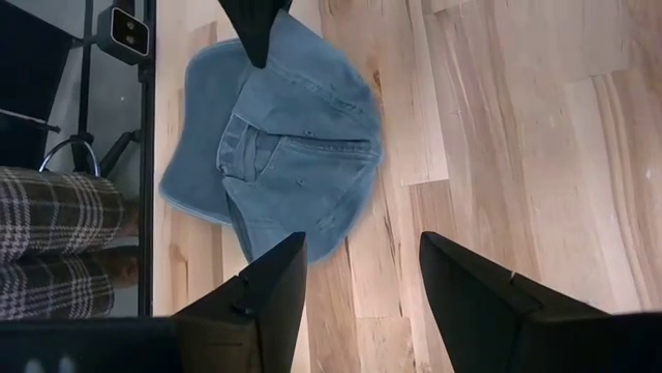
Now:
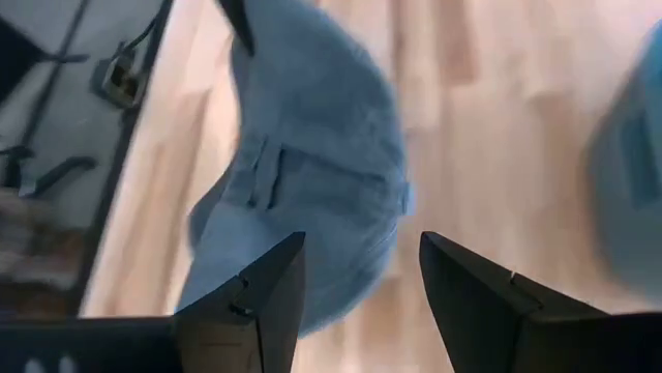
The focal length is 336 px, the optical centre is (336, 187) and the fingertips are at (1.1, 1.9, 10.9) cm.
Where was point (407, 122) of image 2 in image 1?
[440, 3]
